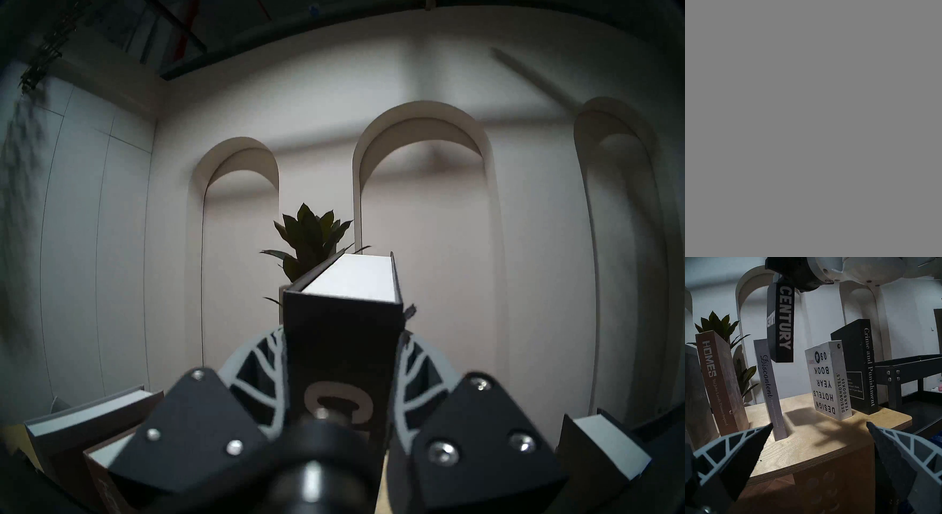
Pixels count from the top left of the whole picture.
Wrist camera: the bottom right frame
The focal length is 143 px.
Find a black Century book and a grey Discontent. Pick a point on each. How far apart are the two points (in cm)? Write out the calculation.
Black Century book: pixel (782, 324), depth ≈ 34.1 cm
Grey Discontent: pixel (769, 388), depth ≈ 32.4 cm
Difference across the image ≈ 16.0 cm
Depth difference = 34.1 - 32.4 = 1.7 cm
Straight-line distance = sqrt(difference across the image^2 + depth difference^2) = sqrt(16.0^2 + 1.7^2) = 16.1 cm
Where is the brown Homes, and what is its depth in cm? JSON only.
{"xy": [712, 372], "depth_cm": 27.4}
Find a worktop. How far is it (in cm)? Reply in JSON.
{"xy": [821, 446], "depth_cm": 28.9}
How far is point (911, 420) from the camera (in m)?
0.345
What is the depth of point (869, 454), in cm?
41.0
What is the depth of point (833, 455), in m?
0.271
